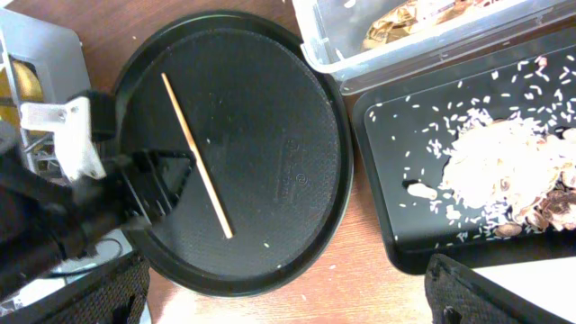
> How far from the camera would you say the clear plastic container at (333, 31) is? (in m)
0.329 metres
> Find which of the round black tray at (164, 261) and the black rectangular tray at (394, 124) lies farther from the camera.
the round black tray
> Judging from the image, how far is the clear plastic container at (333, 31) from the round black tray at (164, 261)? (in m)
0.380 metres
